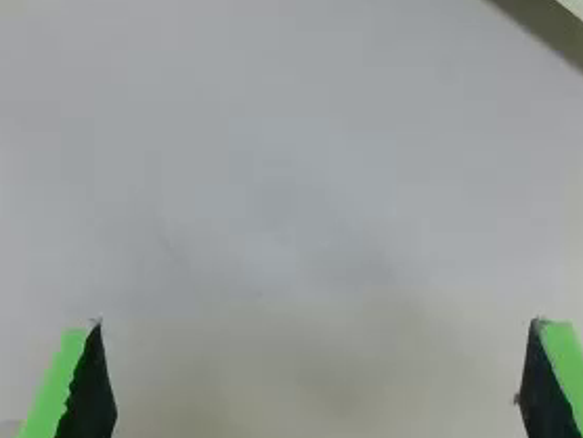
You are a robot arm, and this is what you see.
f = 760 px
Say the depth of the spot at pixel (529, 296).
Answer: 26.3 cm
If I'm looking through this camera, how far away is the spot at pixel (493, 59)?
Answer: 26.5 cm
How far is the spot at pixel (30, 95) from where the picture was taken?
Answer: 24.6 cm
